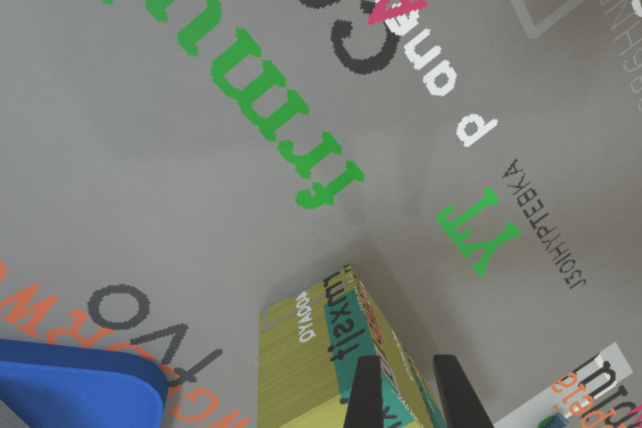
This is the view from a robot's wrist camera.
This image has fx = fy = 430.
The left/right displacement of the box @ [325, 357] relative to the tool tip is 2.4 centimetres left.
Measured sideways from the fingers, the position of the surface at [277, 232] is 4.5 centimetres left.
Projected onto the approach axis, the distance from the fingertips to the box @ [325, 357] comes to 1.8 centimetres.
